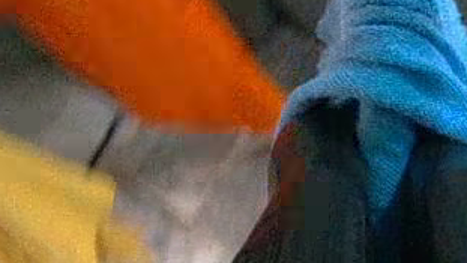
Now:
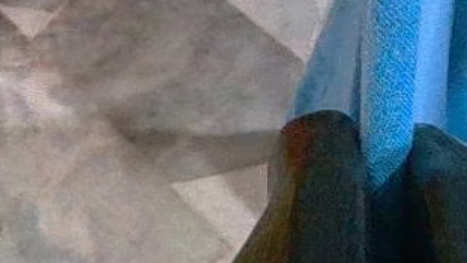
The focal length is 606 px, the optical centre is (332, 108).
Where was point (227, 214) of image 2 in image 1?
out of view
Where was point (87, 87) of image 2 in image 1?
hidden
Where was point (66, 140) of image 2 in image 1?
out of view
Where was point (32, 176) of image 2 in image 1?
out of view
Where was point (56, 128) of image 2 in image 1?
out of view
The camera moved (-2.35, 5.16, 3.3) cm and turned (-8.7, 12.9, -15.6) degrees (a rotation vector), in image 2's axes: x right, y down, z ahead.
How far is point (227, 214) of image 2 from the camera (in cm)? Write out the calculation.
Same point in image 1: out of view, so can't triangulate
Depth ≈ 86.3 cm
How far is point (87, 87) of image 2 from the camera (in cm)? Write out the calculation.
Same point in image 1: hidden, so can't triangulate
Depth ≈ 97.7 cm
